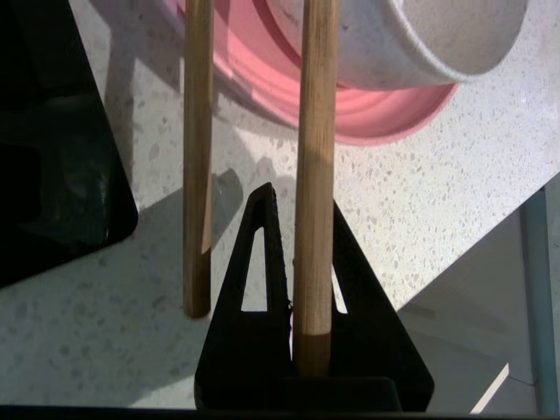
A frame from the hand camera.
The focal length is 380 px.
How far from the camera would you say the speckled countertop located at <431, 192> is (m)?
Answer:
0.231 m.
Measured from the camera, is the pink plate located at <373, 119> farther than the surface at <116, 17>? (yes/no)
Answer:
yes
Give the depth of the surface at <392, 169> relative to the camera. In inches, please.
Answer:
Around 8.1 in.
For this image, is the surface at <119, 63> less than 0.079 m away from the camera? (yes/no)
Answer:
no
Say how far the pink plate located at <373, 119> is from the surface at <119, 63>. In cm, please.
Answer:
Looks like 10.6 cm.
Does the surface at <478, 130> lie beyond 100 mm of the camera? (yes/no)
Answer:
yes
